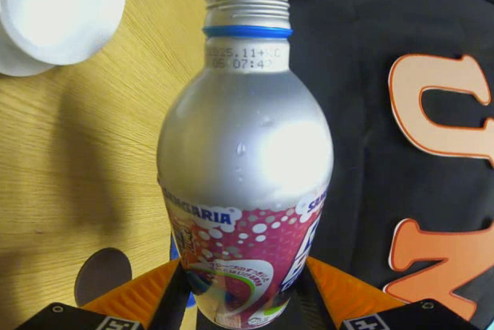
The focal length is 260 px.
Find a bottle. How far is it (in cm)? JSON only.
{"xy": [246, 141], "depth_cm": 6.9}
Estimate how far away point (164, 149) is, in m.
0.081
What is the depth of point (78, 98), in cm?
22.3
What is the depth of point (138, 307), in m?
0.082
